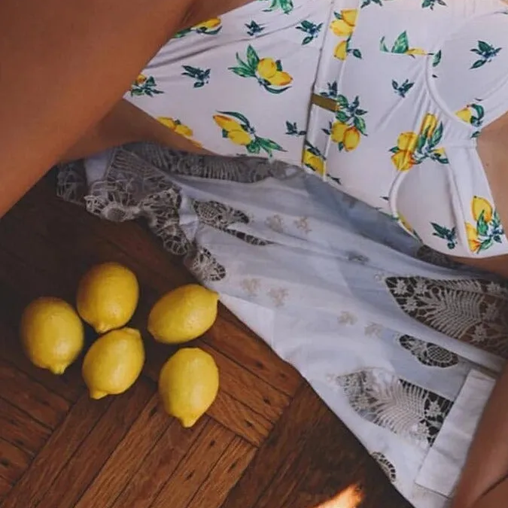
width of the yellow lemon near (188, 384) in scene: 0.2 ft
viewer distance to the yellow lemon near (188, 384): 4.6 ft
